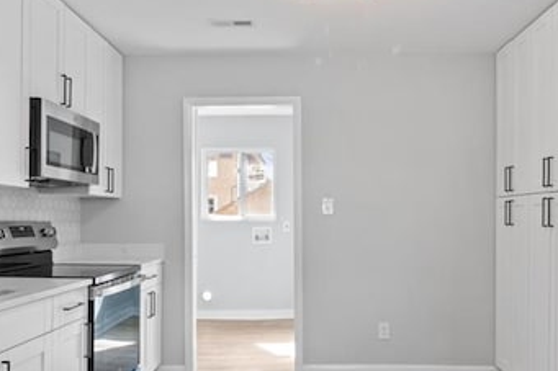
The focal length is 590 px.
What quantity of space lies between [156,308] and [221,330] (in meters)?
2.03

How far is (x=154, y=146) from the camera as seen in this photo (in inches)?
182

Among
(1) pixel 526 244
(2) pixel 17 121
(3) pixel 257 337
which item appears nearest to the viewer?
(2) pixel 17 121

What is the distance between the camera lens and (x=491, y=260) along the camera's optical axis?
423 cm

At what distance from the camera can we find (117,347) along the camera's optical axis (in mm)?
3393

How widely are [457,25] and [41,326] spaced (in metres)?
2.89

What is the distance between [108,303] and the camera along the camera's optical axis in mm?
3273

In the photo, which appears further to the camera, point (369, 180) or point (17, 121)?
point (369, 180)

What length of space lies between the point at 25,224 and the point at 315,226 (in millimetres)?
1902

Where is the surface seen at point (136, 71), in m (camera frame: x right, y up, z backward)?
(-1.04, 0.84, -4.66)

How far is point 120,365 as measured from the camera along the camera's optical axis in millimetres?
3434

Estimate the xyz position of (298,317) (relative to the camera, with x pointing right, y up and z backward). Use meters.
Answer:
(0.15, -0.99, -4.38)

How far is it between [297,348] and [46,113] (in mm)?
2358

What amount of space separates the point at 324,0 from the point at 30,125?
65.7 inches

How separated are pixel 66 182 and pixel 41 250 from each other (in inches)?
22.8

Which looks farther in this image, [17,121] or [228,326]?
[228,326]

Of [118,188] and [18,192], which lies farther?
[118,188]

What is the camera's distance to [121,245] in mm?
4578

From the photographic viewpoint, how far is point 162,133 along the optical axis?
462 centimetres

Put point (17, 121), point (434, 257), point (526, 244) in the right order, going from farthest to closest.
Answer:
point (434, 257) > point (526, 244) > point (17, 121)

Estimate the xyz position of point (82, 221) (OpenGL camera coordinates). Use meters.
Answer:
(-1.45, -0.28, -4.65)

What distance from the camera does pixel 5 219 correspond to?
11.7 ft

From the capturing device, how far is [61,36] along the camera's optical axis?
3552 millimetres
